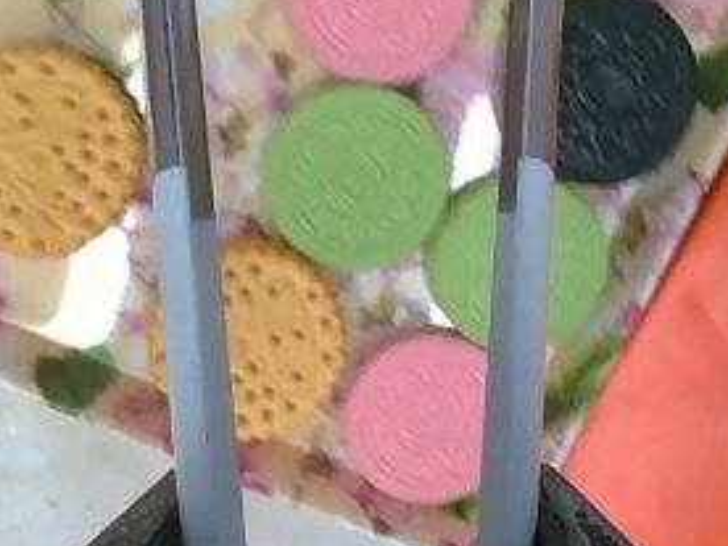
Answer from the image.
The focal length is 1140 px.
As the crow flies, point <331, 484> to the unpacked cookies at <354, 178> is 0.076m.
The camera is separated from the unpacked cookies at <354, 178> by 0.271m.
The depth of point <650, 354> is 0.297m.
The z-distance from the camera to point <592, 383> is 0.283m.
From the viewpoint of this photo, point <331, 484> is 0.284m away.
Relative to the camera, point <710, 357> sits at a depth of 0.299m.
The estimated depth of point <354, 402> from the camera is 0.280m.
